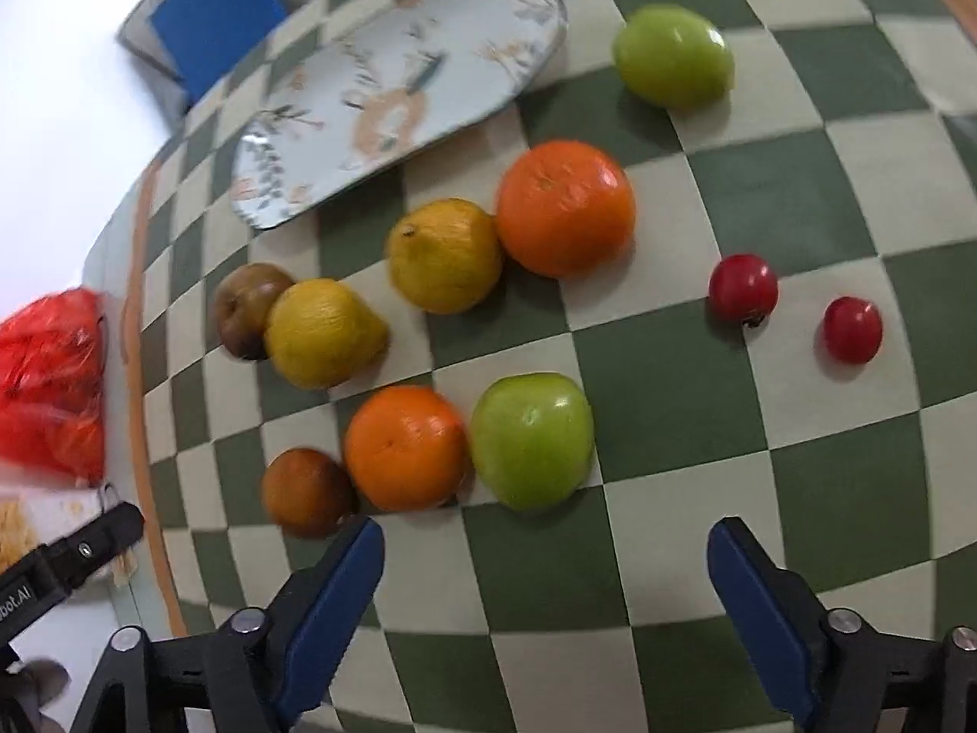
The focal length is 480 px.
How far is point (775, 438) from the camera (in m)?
0.193
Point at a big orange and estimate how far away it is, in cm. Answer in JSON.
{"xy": [567, 213], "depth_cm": 18.3}
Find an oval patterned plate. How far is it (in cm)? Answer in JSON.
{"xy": [460, 46], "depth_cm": 24.4}
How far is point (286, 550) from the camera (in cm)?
29.2
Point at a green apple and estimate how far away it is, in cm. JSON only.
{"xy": [532, 425], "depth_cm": 18.8}
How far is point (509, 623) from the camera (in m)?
0.234
